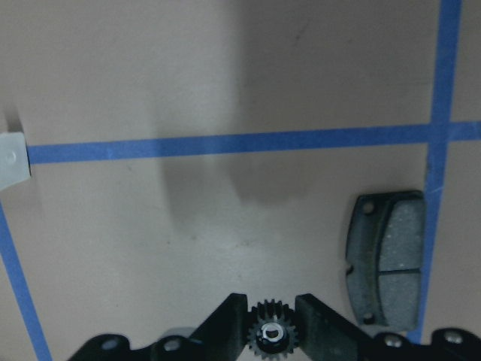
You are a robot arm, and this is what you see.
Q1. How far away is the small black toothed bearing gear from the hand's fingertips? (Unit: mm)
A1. 23 millimeters

